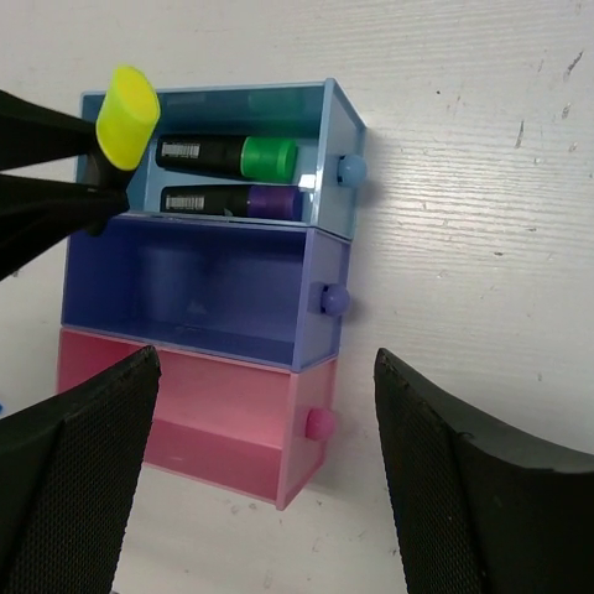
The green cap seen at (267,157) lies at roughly 309 millimeters from the camera.
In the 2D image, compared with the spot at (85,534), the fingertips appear higher.
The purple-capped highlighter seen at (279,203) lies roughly 178 millimeters from the fingertips.
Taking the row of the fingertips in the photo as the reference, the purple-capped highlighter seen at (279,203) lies above it.
